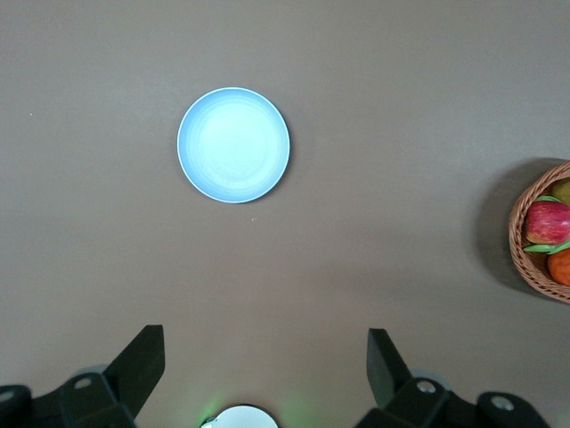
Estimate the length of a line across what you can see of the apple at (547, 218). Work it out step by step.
Physical size: about 6.8 cm
Opposite edges: (547, 201), (547, 243)
Size in pixels = 243 - 201 = 42 px
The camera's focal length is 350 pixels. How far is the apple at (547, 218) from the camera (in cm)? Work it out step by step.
Distance = focal length * physical size / size in pixels = 350 * 6.8 / 42 = 56.7 cm
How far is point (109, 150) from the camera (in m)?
0.639
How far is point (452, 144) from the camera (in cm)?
61.1
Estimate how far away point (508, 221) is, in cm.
62.8
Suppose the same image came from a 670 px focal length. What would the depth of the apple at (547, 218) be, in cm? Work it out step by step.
Distance = focal length * physical size / size in pixels = 670 * 6.8 / 42 = 108.5 cm
